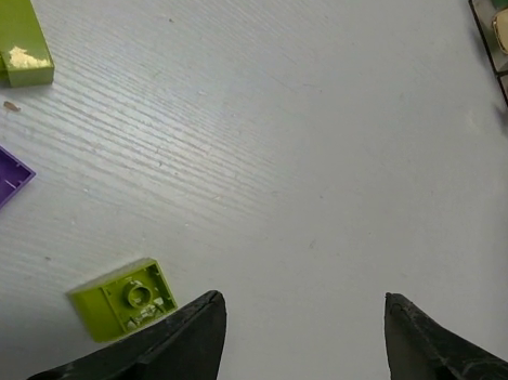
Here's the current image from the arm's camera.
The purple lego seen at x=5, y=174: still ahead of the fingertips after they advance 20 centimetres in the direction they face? No.
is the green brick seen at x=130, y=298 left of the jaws Yes.
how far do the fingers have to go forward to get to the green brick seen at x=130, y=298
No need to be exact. 5 centimetres.
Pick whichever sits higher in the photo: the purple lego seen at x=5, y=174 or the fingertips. The purple lego seen at x=5, y=174.
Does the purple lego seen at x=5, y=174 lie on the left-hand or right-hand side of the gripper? Left.
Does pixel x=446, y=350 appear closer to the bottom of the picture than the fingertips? Yes.
